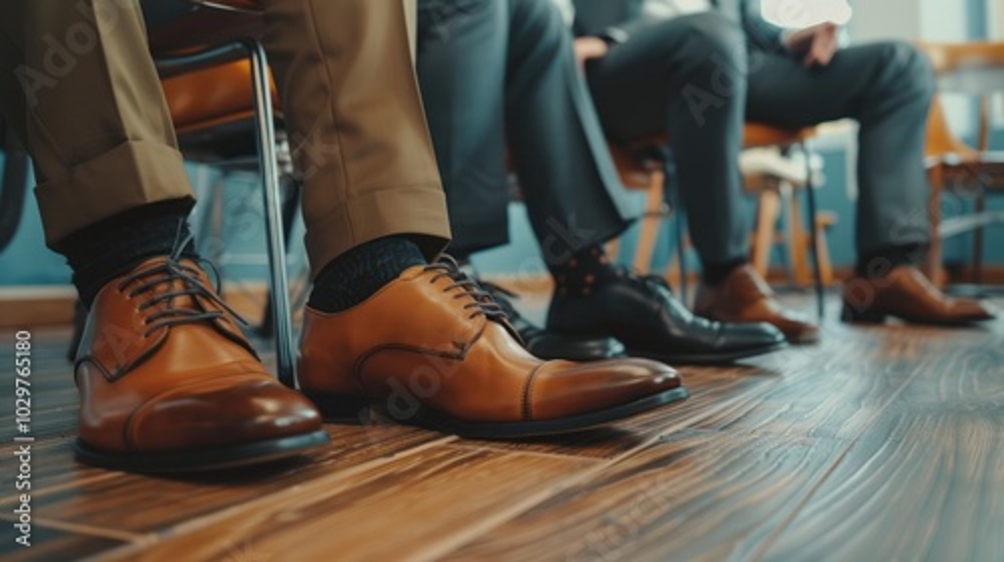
More than 70 mm wide: is that true of the brown shoe with perforations at <460, 366>?

yes

Actual length of the brown shoe with perforations at <460, 366>, please. I need it in mm. Tell me briefly.

Probably 275 mm.

Which is nearest the camera out of the black dress shoe at <657, 324> and the brown shoe with perforations at <460, 366>? Answer in a sentence.

The brown shoe with perforations is closest.

